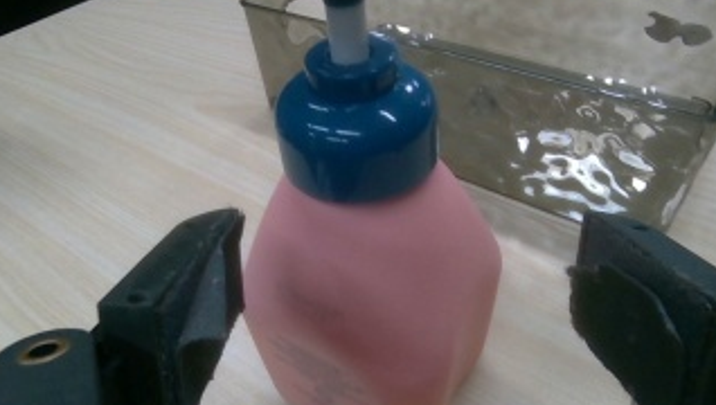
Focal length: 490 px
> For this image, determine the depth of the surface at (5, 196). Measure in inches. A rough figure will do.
Approximately 12 in
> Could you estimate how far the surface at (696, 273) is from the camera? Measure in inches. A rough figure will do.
Approximately 3 in
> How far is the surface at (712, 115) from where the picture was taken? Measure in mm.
Approximately 180 mm
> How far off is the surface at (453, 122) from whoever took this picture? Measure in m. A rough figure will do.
Approximately 0.25 m
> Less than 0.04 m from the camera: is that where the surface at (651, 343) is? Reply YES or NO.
NO
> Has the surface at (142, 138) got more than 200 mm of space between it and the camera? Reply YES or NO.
YES
